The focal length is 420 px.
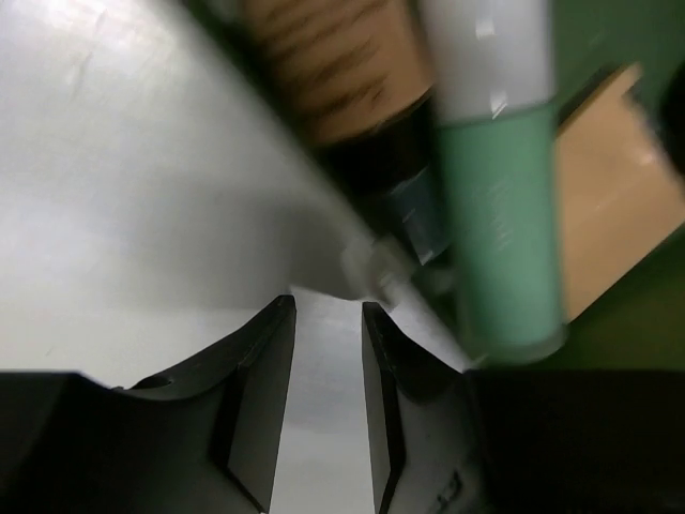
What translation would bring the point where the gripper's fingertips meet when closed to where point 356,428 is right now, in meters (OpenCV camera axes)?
(0.012, 0.057, 0.034)

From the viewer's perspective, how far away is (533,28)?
0.303 ft

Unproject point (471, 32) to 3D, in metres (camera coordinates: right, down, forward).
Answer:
(0.029, -0.052, 0.094)

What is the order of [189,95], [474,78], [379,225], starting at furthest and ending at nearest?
[379,225] > [189,95] > [474,78]

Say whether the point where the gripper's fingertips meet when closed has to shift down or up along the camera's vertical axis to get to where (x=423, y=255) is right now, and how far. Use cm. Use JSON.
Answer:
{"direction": "up", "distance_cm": 1.8}

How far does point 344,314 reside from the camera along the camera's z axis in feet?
0.52

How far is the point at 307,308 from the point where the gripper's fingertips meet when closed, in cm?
0.8

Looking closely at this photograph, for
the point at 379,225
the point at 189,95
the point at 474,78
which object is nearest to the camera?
the point at 474,78

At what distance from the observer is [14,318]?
13.3 centimetres

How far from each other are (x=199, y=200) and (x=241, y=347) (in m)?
0.06

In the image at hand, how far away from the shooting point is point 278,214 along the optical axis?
0.14 meters

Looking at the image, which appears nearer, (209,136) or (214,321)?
(209,136)

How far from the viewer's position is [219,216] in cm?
13.4

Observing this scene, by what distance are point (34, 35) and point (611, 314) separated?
0.21 metres

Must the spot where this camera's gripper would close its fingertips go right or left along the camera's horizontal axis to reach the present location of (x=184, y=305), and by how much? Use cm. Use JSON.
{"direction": "left", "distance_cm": 4.8}

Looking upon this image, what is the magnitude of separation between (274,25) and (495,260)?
0.08 m

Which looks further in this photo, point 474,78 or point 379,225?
point 379,225

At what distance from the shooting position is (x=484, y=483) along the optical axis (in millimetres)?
34

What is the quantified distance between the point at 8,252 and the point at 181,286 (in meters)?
0.05

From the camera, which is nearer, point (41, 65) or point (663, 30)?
point (41, 65)

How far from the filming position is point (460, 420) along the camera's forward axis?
0.04 metres

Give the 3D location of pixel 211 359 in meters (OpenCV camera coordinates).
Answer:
(-0.028, 0.021, 0.090)

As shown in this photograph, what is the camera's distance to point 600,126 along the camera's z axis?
0.14 metres

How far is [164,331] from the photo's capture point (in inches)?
5.74

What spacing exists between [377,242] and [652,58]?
112 mm

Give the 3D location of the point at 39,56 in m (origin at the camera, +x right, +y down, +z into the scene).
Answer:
(-0.079, -0.053, 0.108)

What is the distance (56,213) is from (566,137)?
0.16 metres
